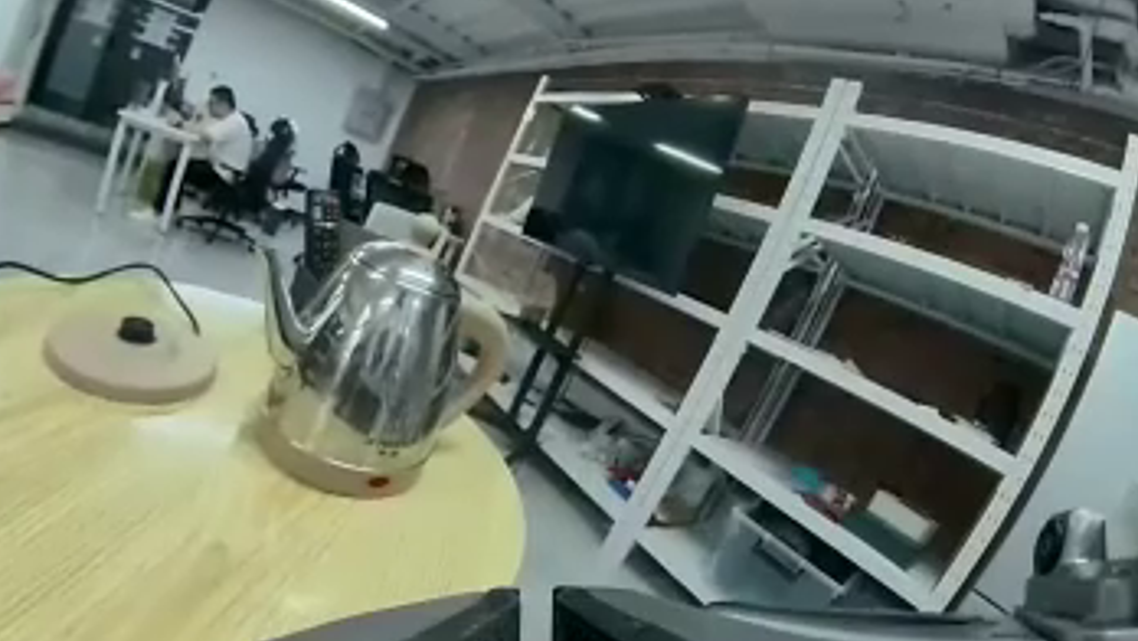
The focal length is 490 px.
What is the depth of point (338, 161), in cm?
397.1
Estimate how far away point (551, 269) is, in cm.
347.6
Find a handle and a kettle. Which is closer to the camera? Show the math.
Handle: pixel (482, 325), depth ≈ 45.9 cm
Kettle: pixel (367, 387), depth ≈ 36.7 cm
Compare the depths: 36.7 < 45.9
Answer: kettle
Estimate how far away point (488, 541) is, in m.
0.399
